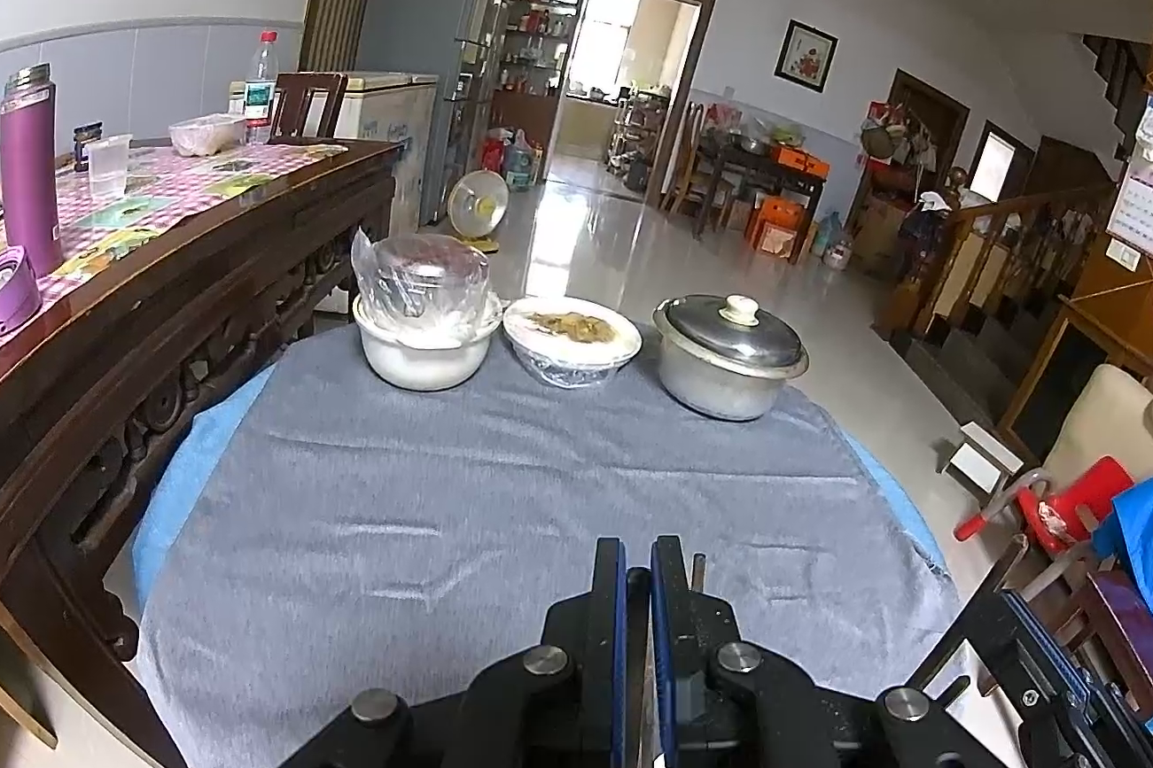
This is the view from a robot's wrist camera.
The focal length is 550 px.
Locate a lidded metal pot and estimate the distance from the camera (cm). Answer missing if you can't see it.
(727, 355), 66 centimetres
Estimate the distance between the camera and the dark wooden sideboard @ (186, 300). Use cm. Answer missing if you can't see it.
about 39 centimetres
the depth at the grey-clothed round table @ (471, 497)? Use cm. Answer missing if you can't see it.
about 49 centimetres
